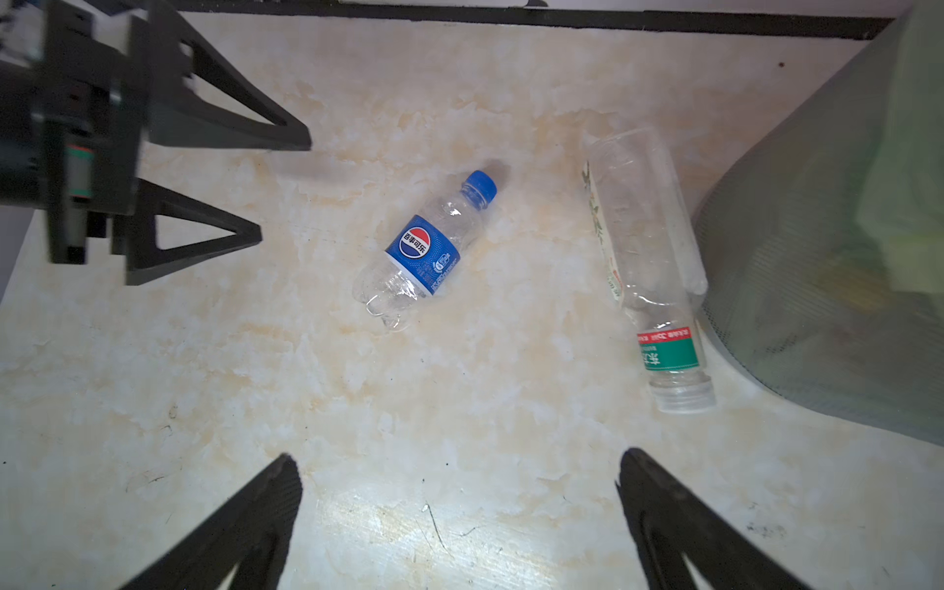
Using top-left origin pixel coordinates, which of the blue cap at <477, 181> or the white bottle at <401, 277> has the maximum vertical coordinate? Answer: the white bottle
Turn the image upside down: which of the white bottle at <401, 277> or the blue cap at <477, 181> would now appear higher? Answer: the white bottle
